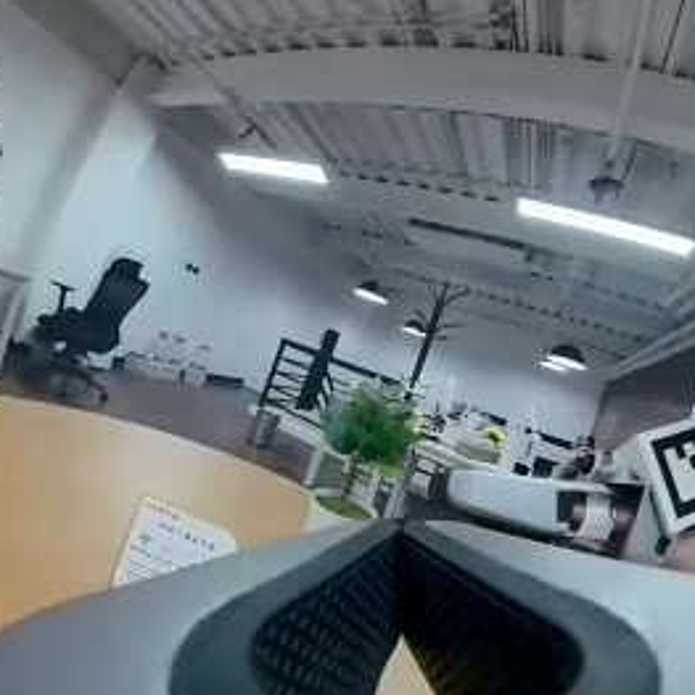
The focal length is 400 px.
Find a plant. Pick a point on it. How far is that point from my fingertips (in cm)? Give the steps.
Where the fingertips would meet: pixel (418, 509), depth ≈ 11.0 cm
Plant: pixel (368, 424), depth ≈ 58.7 cm
Ahead = object depth - fingertip depth = 58.7 - 11.0 = 47.7 cm
Right of the fingertips ≈ -4.3 cm
Down from the fingertips ≈ 9.3 cm
Straight-line distance = √(ahead² + right² + down²) = √(47.7² + (-4.3)² + 9.3²) = 48.8 cm
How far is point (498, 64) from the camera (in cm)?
205.8
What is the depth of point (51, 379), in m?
2.690
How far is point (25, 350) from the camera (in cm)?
284.7
